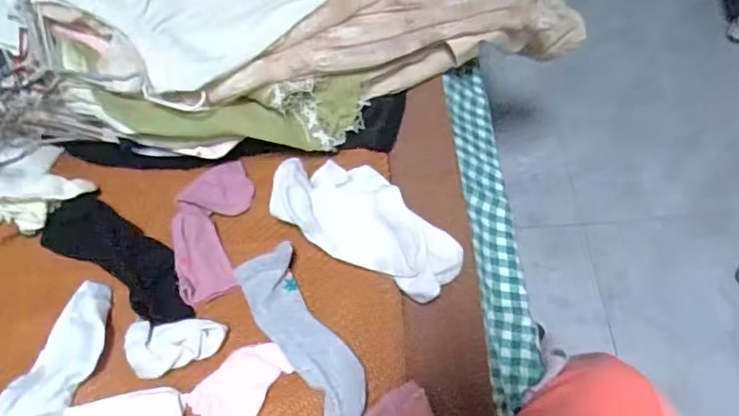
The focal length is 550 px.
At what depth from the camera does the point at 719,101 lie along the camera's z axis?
1331 mm

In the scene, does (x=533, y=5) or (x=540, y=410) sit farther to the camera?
(x=533, y=5)

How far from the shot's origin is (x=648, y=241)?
1152mm

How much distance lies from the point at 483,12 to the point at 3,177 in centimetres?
59.4

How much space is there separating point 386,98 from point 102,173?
0.343 meters

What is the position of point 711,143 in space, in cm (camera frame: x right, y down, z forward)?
(79.8, -15.1, 128.7)

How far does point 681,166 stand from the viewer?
1.283m

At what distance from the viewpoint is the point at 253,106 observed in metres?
0.594

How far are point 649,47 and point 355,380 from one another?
1.362m

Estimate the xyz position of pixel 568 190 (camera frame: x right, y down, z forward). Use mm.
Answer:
(466, -42, 1287)

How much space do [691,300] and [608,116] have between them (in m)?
0.504

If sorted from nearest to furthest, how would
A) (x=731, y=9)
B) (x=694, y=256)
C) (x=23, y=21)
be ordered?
(x=23, y=21), (x=694, y=256), (x=731, y=9)

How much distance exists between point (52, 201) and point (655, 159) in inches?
48.94

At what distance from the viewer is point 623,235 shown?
1159mm

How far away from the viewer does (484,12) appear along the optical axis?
667 millimetres

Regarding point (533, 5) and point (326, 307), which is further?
point (533, 5)

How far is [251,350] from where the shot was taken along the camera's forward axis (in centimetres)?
52.2

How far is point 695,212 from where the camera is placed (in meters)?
1.213

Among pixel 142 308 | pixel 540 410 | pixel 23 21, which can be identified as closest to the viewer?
pixel 540 410

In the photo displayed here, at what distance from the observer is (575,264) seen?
1151mm

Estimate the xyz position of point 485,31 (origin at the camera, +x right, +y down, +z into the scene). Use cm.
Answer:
(14.0, -21.4, 66.6)

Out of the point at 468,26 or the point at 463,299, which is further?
the point at 468,26

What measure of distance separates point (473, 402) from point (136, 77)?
0.453 m
